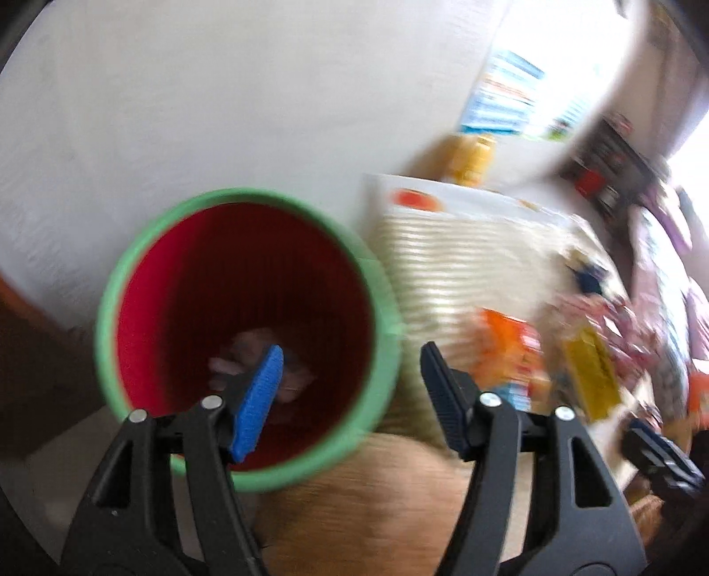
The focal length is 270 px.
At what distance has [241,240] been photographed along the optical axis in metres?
0.265

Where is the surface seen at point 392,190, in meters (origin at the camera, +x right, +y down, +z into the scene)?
(0.051, -0.111, 0.326)

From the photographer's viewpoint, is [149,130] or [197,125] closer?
[149,130]

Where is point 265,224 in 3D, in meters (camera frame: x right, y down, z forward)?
(-0.085, -0.053, 0.253)

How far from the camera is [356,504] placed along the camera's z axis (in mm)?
103

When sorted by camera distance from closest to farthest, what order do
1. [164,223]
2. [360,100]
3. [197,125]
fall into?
[164,223], [197,125], [360,100]

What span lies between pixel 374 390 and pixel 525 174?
5.121 feet

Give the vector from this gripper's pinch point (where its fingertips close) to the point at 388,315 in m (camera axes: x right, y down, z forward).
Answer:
(0.028, -0.007, 0.077)

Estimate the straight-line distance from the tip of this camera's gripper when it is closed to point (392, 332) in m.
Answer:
0.078

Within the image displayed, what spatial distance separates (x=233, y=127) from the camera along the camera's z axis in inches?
12.26

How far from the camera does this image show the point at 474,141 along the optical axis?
0.592 metres

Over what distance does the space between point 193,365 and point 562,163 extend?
244.3 cm

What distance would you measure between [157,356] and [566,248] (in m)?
0.606

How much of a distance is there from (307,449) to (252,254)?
20.6 cm

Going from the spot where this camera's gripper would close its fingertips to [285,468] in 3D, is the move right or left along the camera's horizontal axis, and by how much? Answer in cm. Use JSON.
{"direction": "left", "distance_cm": 3.8}

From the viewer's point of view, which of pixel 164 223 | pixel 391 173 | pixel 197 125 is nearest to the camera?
pixel 164 223

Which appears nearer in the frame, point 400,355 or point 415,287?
point 400,355

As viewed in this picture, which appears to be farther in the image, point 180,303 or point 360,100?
point 360,100

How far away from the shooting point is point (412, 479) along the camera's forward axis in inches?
4.56

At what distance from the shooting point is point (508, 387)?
0.536 feet

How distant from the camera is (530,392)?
16.4 cm

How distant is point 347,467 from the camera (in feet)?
0.413

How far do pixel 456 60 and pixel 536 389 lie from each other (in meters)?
0.569

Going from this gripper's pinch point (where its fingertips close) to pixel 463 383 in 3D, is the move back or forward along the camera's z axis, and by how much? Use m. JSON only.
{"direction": "back", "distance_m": 0.048}

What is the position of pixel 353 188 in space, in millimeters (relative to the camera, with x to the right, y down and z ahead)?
(4, -204, 588)

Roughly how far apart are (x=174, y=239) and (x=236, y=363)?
0.171 m

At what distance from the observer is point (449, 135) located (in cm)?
59.9
